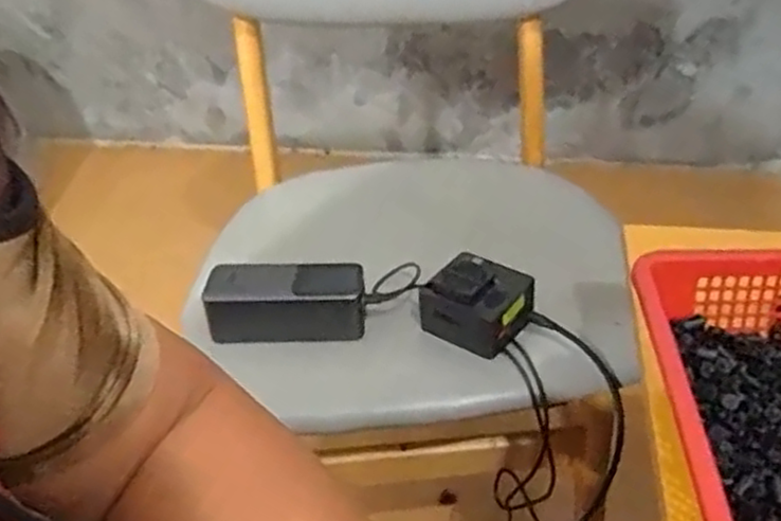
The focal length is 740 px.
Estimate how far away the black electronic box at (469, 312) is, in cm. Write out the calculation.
Edge pixels: (419, 287), (524, 329)
Real size ≈ 9.8 cm
Apparent size = √((524 − 419)² + (329 − 287)²) = 113 px
Depth = focal length × real size / apparent size = 740 × 9.8 / 113 = 64.2 cm
